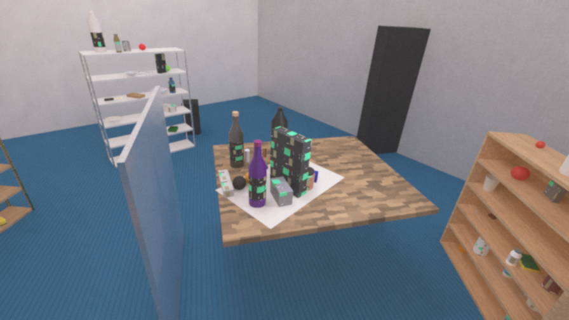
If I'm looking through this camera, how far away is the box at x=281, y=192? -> Around 1.19 m.
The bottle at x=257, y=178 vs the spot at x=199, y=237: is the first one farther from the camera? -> No.
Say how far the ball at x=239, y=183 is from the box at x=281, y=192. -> Around 0.22 m.
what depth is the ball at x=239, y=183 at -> Around 1.27 m.
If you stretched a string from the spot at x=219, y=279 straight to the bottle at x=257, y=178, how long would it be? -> Around 0.91 m.
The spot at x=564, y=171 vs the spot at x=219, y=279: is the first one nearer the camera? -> Yes.
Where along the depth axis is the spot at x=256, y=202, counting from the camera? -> Around 1.19 m.
